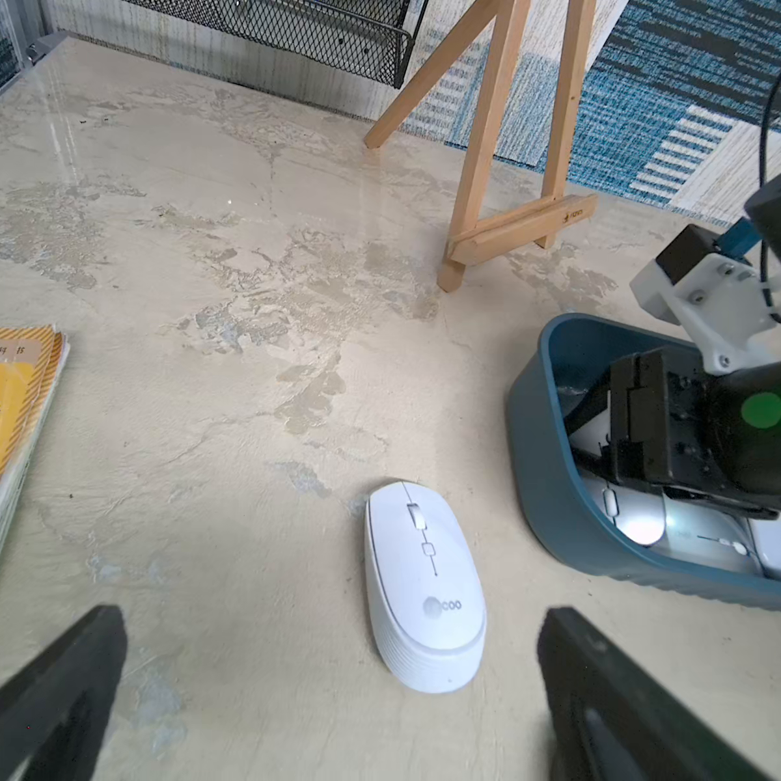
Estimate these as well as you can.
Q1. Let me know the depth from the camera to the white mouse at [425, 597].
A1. About 21.0 cm

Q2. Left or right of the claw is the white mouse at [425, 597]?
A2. Right

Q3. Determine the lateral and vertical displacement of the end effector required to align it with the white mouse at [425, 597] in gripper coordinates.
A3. Right: 4.2 cm and down: 9.5 cm

